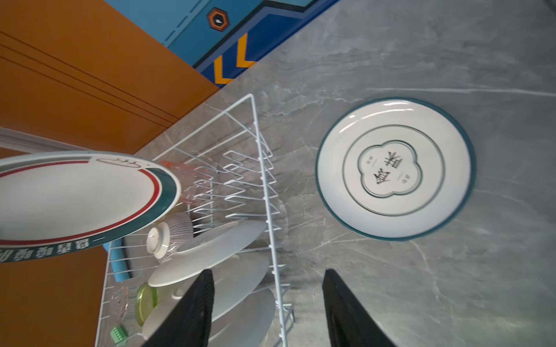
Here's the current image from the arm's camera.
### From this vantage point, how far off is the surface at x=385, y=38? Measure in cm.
The camera is 31.2 centimeters from the surface at x=385, y=38.

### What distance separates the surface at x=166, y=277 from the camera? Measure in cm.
Roughly 23.1 centimeters.

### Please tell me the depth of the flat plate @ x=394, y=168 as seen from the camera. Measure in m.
It's 0.259 meters away.

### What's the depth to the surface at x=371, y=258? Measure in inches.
The depth is 10.1 inches.

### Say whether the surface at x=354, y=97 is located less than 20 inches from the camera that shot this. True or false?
True.

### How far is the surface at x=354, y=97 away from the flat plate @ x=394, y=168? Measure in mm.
127 millimeters or so.

